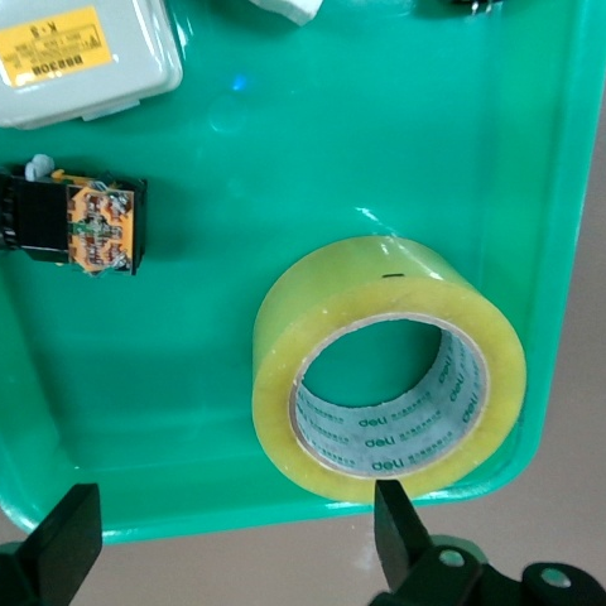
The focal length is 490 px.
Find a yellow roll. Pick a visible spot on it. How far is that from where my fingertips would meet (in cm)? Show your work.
Where the fingertips would meet: at (239, 493), depth ≈ 16.4 cm
Yellow roll: at (427, 436), depth ≈ 22.5 cm
Ahead = object depth - fingertip depth = 22.5 - 16.4 = 6.1 cm
Right of the fingertips ≈ 8.3 cm
Down from the fingertips ≈ -0.3 cm
Straight-line distance = √(ahead² + right² + down²) = √(6.1² + 8.3² + (-0.3)²) = 10.3 cm
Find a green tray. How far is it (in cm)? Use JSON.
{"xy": [427, 123], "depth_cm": 19.2}
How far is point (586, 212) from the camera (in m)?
0.214
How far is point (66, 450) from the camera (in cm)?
24.4
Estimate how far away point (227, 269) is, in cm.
21.2
